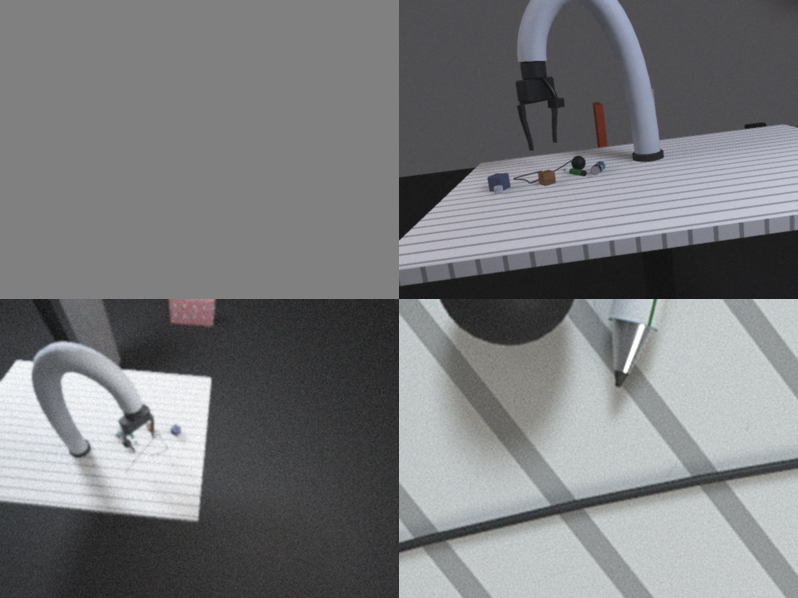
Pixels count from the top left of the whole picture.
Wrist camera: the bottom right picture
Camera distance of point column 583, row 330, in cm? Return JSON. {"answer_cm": 17.3}
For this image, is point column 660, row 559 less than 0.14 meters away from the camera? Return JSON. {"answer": false}
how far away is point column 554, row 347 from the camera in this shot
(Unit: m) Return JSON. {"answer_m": 0.174}
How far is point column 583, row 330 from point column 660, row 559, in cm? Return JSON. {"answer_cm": 7.8}
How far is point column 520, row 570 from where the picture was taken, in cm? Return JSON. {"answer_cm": 18.3}
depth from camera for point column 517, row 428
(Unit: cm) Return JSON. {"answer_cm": 17.7}
